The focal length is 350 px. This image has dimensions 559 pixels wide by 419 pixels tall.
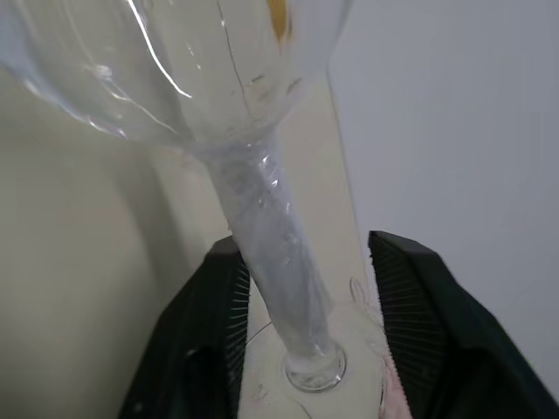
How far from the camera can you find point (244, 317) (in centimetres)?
7.7

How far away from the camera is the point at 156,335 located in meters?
0.06

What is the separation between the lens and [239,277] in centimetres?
7.5

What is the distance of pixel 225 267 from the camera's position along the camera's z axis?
0.245 ft

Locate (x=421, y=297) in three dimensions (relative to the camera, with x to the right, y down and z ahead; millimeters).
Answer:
(30, 18, 69)

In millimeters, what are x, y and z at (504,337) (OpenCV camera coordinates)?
(43, 24, 63)

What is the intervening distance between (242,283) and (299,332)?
3.9 centimetres

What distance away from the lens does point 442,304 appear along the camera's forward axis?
0.07 metres

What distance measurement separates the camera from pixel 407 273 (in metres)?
0.07

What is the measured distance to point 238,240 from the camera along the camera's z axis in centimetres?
8.4

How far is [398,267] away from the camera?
7.9 cm

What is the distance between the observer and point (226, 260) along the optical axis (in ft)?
0.25

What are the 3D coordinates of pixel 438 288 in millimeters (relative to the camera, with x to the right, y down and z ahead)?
(33, 16, 68)
